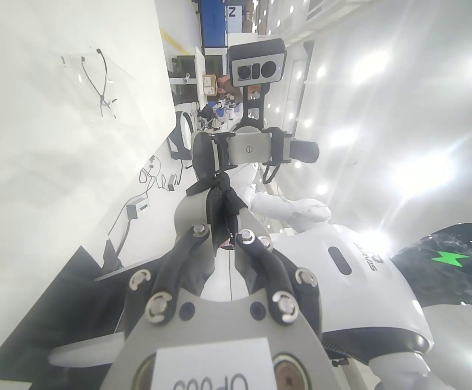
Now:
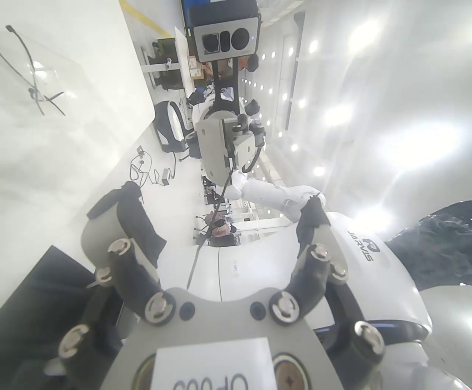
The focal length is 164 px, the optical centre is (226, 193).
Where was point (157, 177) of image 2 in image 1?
[163, 182]
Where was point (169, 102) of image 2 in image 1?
[183, 113]
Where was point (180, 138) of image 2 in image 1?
[189, 147]
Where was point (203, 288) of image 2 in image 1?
[214, 285]
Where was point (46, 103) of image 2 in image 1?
[105, 107]
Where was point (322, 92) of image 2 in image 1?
[328, 115]
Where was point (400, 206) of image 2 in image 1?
[402, 230]
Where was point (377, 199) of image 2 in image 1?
[379, 222]
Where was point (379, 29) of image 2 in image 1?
[383, 61]
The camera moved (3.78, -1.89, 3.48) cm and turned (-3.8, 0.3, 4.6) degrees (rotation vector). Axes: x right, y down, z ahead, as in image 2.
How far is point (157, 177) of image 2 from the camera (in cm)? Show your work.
Same point in image 1: (163, 182)
Lens distortion: small
Corrected for the turn = (163, 182) rotated by (3.8, -0.3, -4.6) degrees = (161, 176)
Parallax in x = 161 − 157 = 4 px, too small to triangulate
Estimated depth ≈ 227.7 cm
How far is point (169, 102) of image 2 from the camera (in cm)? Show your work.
Same point in image 1: (183, 113)
Lens distortion: small
Corrected for the turn = (183, 113) rotated by (3.8, -0.3, -4.6) degrees = (174, 103)
Parallax in x = 174 − 169 = 5 px, too small to triangulate
Estimated depth ≈ 240.8 cm
